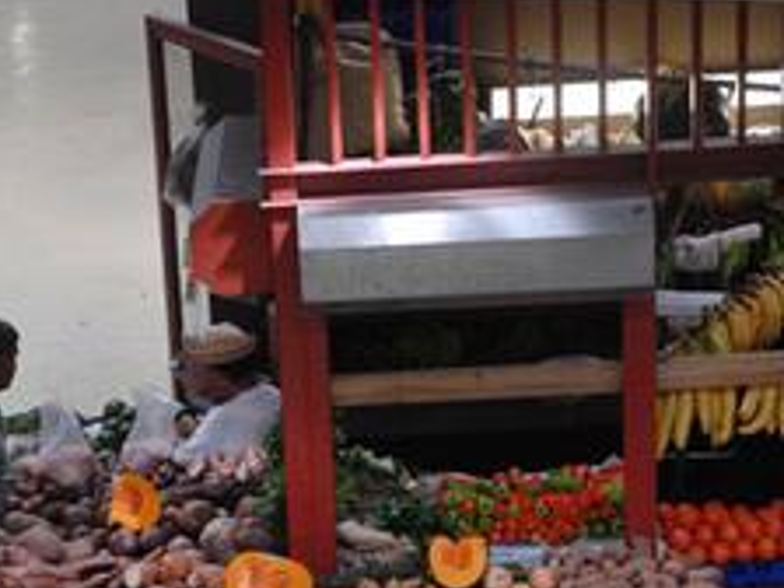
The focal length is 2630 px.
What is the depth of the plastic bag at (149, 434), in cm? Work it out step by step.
Edges: (164, 392), (142, 470)
Physical size ≈ 28.7 cm
Apparent size = √((164 − 142)² + (470 − 392)²) = 81 px
Distance from the camera = focal length × physical size ÷ apparent size = 2630 × 28.7 ÷ 81 = 931.9 cm
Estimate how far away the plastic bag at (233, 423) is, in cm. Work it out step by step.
Edges: (176, 457), (280, 398)
Physical size ≈ 40.4 cm
Apparent size = √((280 − 176)² + (457 − 398)²) = 120 px
Distance from the camera = focal length × physical size ÷ apparent size = 2630 × 40.4 ÷ 120 = 885.4 cm
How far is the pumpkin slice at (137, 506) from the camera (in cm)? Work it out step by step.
Edges: (134, 470), (134, 534)
Physical size ≈ 21.2 cm
Apparent size = 534 − 470 = 64 px
Distance from the camera = focal length × physical size ÷ apparent size = 2630 × 21.2 ÷ 64 = 871.2 cm
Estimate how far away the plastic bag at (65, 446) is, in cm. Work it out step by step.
Edges: (64, 405), (64, 488)
Physical size ≈ 29.5 cm
Apparent size = 488 − 405 = 83 px
Distance from the camera = focal length × physical size ÷ apparent size = 2630 × 29.5 ÷ 83 = 934.8 cm
